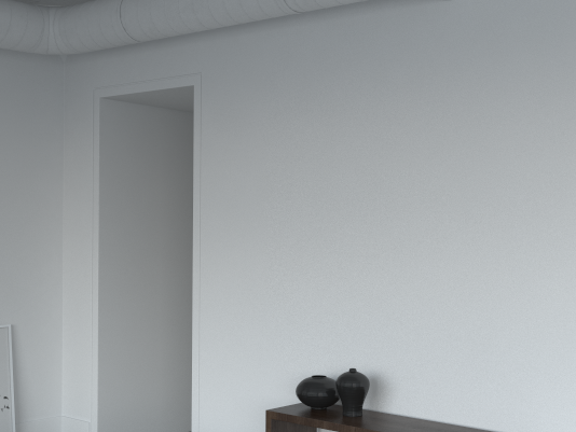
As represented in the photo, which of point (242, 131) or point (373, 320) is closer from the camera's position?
point (373, 320)

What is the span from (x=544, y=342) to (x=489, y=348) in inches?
11.2

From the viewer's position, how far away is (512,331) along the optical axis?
450 centimetres

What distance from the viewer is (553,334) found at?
14.3 feet

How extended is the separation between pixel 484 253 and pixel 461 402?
739 millimetres

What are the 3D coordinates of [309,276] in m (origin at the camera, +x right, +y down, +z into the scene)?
(0.12, 0.34, 5.31)

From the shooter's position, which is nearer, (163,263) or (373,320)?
(373,320)

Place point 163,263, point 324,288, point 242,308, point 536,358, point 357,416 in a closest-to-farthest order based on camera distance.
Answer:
point 536,358, point 357,416, point 324,288, point 242,308, point 163,263

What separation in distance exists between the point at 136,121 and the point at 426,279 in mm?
2861

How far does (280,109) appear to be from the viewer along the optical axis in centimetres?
546

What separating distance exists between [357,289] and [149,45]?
2.27 meters

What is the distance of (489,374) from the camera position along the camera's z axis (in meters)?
4.57

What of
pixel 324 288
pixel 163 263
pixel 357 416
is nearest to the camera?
pixel 357 416

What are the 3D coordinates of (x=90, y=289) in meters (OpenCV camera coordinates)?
(-1.38, 0.51, 6.61)

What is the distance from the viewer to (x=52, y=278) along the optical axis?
22.1ft

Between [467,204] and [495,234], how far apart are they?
21 centimetres

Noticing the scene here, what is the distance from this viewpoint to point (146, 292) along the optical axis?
6.88 m

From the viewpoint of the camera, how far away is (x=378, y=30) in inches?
198

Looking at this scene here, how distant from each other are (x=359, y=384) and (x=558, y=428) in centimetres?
97

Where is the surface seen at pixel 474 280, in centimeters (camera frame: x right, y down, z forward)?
(90, 31, 463)

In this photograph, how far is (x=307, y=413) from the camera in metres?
4.88

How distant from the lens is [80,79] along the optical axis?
670cm

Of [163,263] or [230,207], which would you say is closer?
[230,207]
